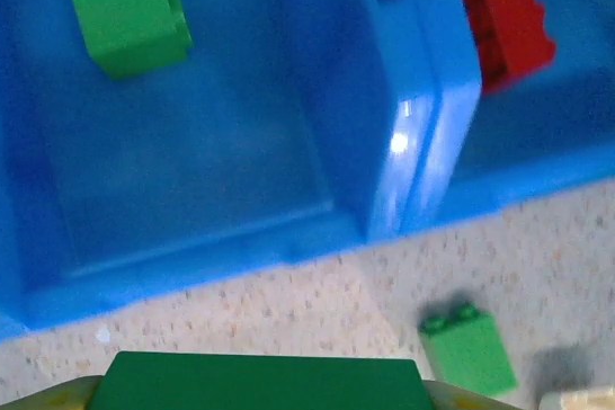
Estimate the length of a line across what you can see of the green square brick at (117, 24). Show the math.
Real size ≈ 4.4 cm
Edges: (82, 35), (182, 5)
Apparent size = √((182 − 82)² + (35 − 5)²) = 104 px
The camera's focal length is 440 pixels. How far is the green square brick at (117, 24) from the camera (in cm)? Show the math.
Depth = focal length × real size ÷ apparent size = 440 × 4.4 ÷ 104 = 18.6 cm
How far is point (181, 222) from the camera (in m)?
0.21
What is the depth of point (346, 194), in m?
0.17
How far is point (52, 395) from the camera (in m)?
0.08
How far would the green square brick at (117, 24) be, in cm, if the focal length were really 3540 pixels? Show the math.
Depth = focal length × real size ÷ apparent size = 3540 × 4.4 ÷ 104 = 149.8 cm
